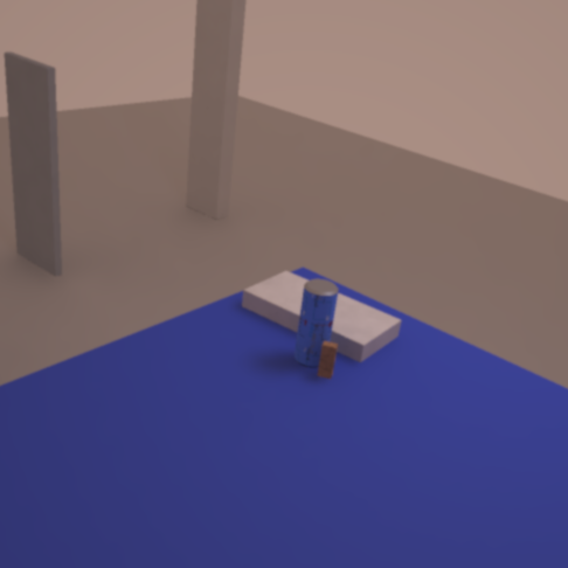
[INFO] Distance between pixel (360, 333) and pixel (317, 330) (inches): 4.4
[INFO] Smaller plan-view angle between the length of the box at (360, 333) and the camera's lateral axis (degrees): 37
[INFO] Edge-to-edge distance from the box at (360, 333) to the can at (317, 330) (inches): 1.1
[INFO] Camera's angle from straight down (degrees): 64
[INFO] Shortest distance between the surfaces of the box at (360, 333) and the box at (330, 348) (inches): 2.5
